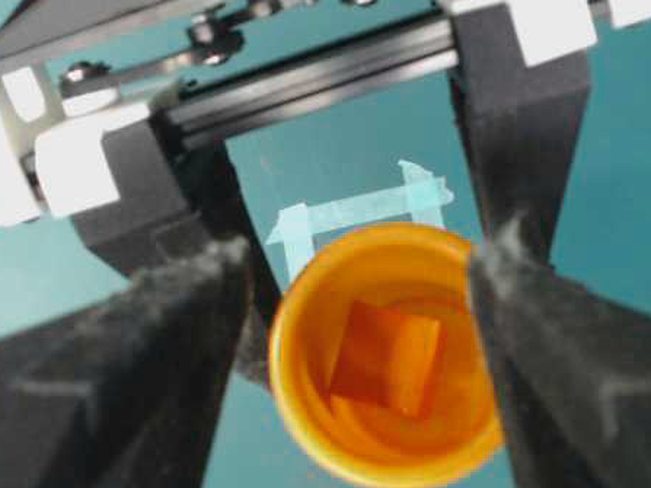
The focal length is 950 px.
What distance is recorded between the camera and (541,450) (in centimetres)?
12.3

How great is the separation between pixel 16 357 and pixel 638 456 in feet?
0.212

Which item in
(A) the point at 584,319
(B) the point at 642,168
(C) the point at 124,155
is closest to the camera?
(A) the point at 584,319

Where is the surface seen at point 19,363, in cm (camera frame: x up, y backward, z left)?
(-1.3, -10.1, 3.2)

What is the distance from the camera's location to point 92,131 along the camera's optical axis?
237 mm

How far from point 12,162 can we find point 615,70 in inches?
10.23

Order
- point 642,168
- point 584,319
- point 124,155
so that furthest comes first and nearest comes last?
point 642,168 > point 124,155 > point 584,319

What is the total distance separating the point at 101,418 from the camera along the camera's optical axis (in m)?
0.093

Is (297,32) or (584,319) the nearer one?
(584,319)

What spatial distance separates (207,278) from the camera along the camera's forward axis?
5.34 inches

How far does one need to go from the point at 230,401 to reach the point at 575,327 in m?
0.286

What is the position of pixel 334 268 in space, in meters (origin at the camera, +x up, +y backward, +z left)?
(-0.007, -0.267, -0.002)

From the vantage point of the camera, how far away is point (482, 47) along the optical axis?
0.221 m

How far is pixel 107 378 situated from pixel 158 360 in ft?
0.040

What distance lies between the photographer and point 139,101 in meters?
0.242

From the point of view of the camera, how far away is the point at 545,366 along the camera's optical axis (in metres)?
0.110

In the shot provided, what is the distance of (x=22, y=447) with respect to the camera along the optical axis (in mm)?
83

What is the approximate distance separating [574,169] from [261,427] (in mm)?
166

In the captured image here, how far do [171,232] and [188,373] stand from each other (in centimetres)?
12.3

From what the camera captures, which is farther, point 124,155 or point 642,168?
point 642,168

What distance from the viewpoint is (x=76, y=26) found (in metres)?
0.208

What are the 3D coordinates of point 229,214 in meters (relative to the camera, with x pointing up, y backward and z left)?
(0.009, -0.281, 0.028)

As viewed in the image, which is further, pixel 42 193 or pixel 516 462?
pixel 42 193
